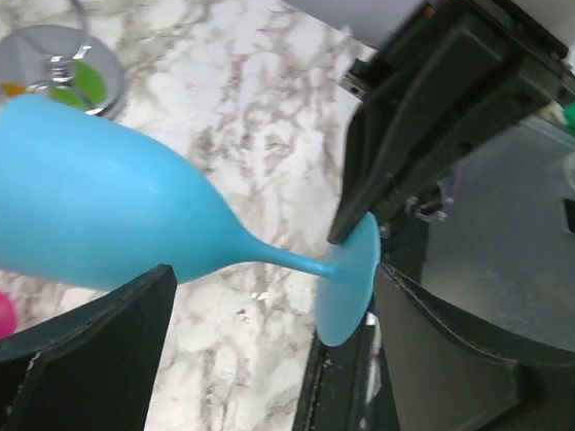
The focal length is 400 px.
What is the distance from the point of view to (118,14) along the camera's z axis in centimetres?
55.8

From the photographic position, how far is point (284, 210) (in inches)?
21.11

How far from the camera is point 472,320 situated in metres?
0.092

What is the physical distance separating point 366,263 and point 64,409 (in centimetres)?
14.1

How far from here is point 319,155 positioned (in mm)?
590

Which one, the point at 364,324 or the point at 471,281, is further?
the point at 471,281

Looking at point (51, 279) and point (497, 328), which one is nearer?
point (497, 328)

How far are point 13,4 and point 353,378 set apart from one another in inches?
24.67

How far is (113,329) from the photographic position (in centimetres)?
9.9

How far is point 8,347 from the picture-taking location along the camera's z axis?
0.251ft

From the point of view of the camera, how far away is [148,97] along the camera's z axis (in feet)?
1.731

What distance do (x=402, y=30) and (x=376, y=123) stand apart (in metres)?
0.047

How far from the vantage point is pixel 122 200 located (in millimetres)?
159

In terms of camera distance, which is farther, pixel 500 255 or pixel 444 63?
pixel 500 255

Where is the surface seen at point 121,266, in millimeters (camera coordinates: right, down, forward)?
(-69, 21, 167)

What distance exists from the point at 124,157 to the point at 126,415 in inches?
3.90

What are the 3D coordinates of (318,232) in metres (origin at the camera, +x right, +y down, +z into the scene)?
(0.042, 0.024, 0.541)

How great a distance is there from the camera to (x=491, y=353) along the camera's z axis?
69 millimetres

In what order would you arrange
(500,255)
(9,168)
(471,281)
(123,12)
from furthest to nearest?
(500,255), (471,281), (123,12), (9,168)

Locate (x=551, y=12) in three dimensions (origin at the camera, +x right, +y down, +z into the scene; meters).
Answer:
(0.103, -0.079, 0.155)

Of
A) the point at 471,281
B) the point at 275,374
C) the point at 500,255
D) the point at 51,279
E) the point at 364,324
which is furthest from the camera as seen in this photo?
the point at 500,255

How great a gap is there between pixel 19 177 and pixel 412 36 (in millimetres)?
171

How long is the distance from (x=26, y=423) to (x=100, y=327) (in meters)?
0.027
